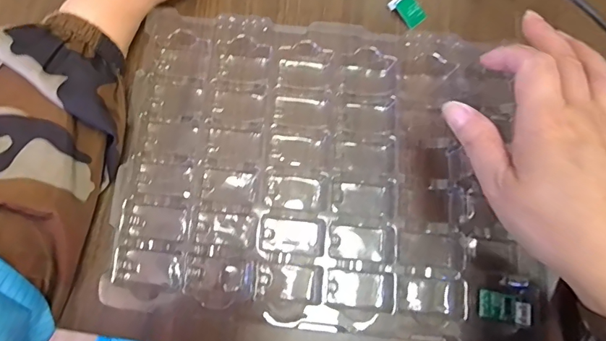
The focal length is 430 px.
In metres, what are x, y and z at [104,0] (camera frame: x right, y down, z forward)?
(-0.133, -0.114, 0.269)

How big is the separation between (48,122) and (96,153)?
0.037 metres

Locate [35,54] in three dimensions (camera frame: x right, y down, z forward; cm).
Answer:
(-15.8, -6.9, 23.4)

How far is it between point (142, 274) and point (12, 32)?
0.171 meters

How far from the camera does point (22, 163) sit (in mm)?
228

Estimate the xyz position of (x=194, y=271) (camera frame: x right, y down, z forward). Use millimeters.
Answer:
(-73, 67, 283)

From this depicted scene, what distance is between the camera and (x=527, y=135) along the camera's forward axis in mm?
232

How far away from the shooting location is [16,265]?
241mm

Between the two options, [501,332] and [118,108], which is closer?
[118,108]

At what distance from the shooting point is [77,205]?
9.97 inches

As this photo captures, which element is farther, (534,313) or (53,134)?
(534,313)

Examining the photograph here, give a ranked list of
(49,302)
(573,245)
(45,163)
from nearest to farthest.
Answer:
(573,245), (45,163), (49,302)

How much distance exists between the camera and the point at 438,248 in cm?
31.6

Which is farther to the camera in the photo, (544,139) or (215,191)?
(215,191)

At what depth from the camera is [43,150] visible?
235 mm

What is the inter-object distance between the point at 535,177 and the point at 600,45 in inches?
8.08

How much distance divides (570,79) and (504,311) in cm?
15.1

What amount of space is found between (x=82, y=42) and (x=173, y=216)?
0.420 feet

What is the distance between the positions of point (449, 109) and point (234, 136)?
0.470 ft

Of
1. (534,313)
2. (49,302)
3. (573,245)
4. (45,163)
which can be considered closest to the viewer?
(573,245)

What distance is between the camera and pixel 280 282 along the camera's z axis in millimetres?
291

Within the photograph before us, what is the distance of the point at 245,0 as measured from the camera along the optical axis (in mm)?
333

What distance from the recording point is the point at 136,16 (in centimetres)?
28.8
